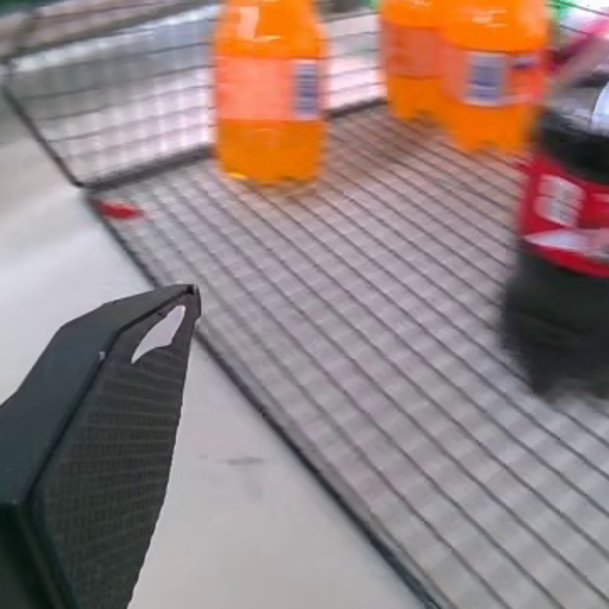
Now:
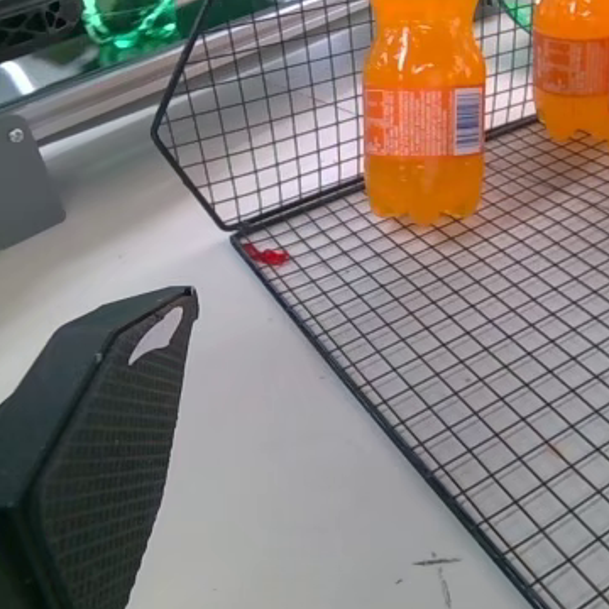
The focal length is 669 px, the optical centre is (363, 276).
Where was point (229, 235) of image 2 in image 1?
[81, 191]
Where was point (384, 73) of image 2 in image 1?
[233, 42]
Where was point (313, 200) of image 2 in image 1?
[165, 161]
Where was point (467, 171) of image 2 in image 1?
[309, 136]
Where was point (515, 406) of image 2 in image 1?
[338, 338]
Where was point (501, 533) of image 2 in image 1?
[317, 437]
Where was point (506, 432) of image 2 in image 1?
[329, 358]
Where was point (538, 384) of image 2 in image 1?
[360, 320]
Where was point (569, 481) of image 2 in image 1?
[378, 395]
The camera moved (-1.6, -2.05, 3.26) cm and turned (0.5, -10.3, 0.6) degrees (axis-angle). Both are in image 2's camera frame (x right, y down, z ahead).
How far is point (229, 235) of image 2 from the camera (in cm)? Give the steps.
Same point in image 1: (81, 191)
Lens distortion: small
With the camera's turn undone = (81, 191) rotated by (-0.5, 10.3, -0.6) degrees = (213, 204)
Parallax in y = 204 - 235 = -31 px
Pixels from centre = 204 - 276 = -72 px
Depth = (focal length * move down - pixels from centre * move ahead) / parallax = (669 * (-2.05) - (-72) * 3.26) / (-31) = (-1371.45 - (-234.72)) / (-31) = -1136.73 / (-31) = 36.7 cm
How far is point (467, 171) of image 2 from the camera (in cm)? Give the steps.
Same point in image 1: (309, 136)
Lens distortion: small
With the camera's turn undone = (309, 136) rotated by (-0.5, 10.3, -0.6) degrees = (428, 142)
Parallax in x = 428 - 467 = -39 px
Pixels from centre = 428 - 363 = 65 px
Depth = (focal length * move right - pixels from centre * move ahead) / parallax = (669 * (-1.6) - 65 * 3.26) / (-39) = (-1070.4 - 211.9) / (-39) = -1282.3 / (-39) = 32.9 cm
